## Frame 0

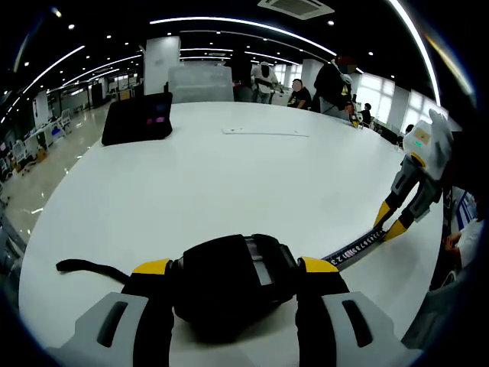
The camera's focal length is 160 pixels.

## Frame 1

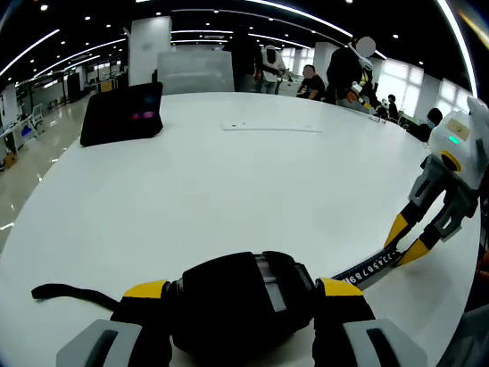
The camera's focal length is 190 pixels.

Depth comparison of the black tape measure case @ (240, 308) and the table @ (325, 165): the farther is the table.
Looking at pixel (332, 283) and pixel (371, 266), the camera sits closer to pixel (332, 283).
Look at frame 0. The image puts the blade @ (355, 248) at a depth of 0.155 m.
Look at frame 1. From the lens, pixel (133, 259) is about 0.154 m away.
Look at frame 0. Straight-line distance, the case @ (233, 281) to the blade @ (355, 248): 0.177 m.
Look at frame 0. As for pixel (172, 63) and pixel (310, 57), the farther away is pixel (310, 57).
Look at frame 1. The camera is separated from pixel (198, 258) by 0.168 m.
